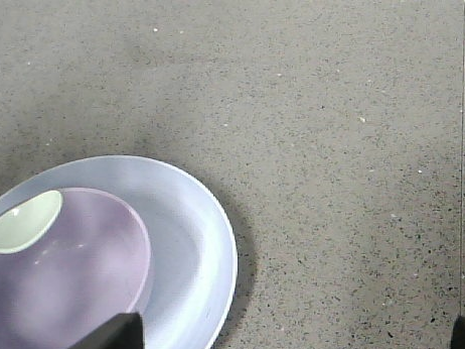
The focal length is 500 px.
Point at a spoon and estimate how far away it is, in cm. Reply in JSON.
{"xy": [22, 226], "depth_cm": 38.0}
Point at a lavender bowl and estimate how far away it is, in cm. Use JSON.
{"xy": [46, 293], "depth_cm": 38.1}
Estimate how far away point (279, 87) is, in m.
0.505
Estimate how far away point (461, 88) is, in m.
0.489
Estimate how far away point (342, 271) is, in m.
0.389
